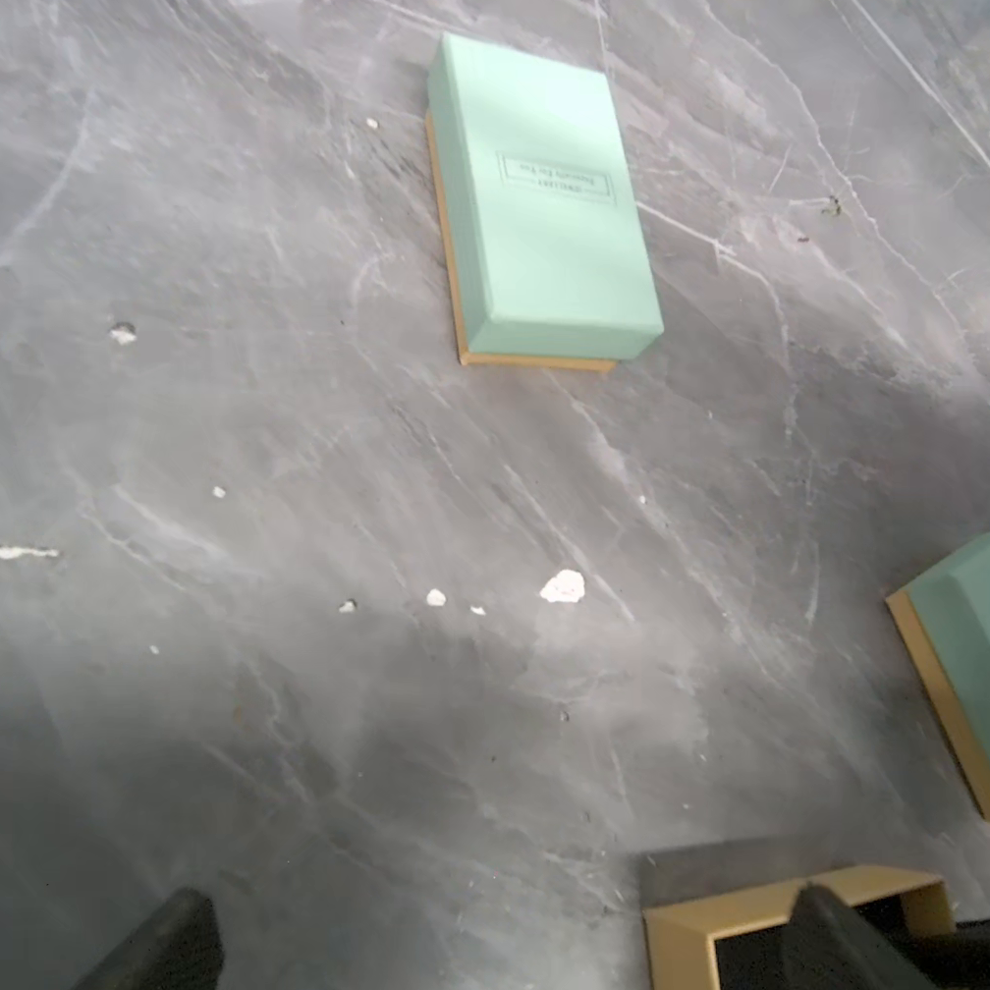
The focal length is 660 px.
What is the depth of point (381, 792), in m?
0.146
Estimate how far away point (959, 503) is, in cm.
25.0
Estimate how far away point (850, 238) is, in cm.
26.6
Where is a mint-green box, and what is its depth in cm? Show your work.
Position in the image: (557, 291)
Edges: (520, 52), (567, 358)
Size in the image = sqrt((567 - 520)**2 + (358 - 52)**2) = 310 px
Real size ~ 8.0 cm
Distance = focal length * real size / size in the image = 660 * 8.0 / 310 = 17.0 cm
